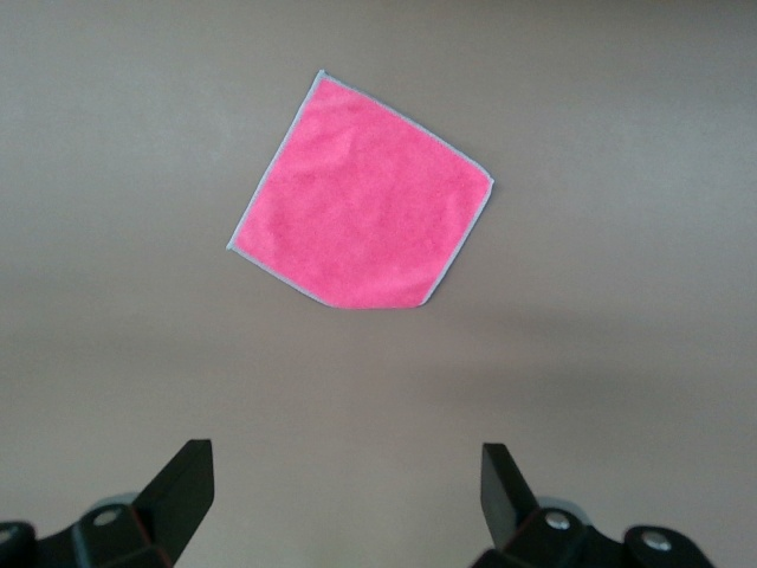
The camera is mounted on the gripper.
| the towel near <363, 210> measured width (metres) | 0.242 |
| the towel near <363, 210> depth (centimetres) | 54.2 |
